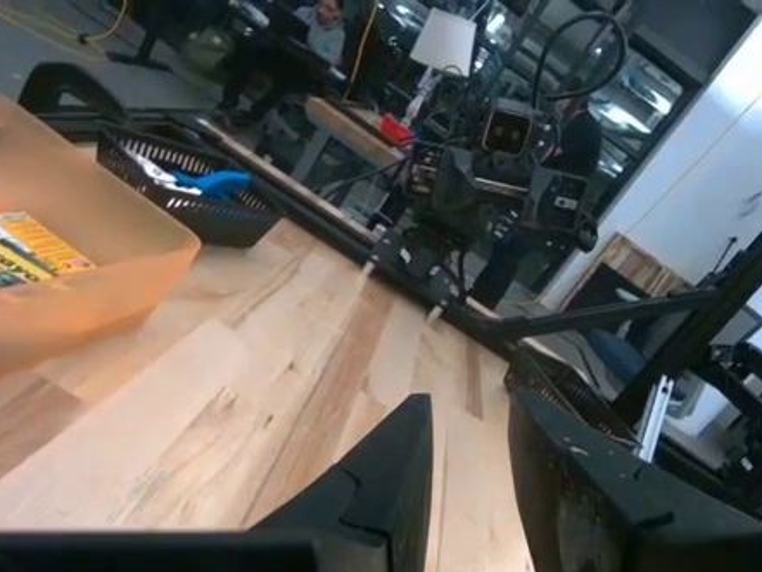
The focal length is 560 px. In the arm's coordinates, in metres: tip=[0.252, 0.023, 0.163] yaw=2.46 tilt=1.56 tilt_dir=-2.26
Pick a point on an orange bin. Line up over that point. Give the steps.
Orange bin: pixel (59, 337)
Spot straight below the gripper: below the picture
Error right in the picture ≈ -0.146 m
Error up in the picture ≈ 0.191 m
Picture right, in the arm's axes = (cos(yaw), sin(yaw)) = (cos(2.46), sin(2.46)) = (-0.777, 0.630)
Picture up, in the arm's axes = (-sin(yaw), cos(yaw)) = (-0.630, -0.777)
Move = error right × picture right + error up × picture up = -0.146 × (-0.777, 0.630) + 0.191 × (-0.630, -0.777) = (-0.007, -0.240) m
New position = tip + move = (0.252, 0.023) + (-0.007, -0.240) = (0.245, -0.217) m
Distance to move = √((-0.007)² + (-0.240)²) = 0.240 m
Lined up before the move (within 0.02 m)? 0.240 ≥ 0.02, so no
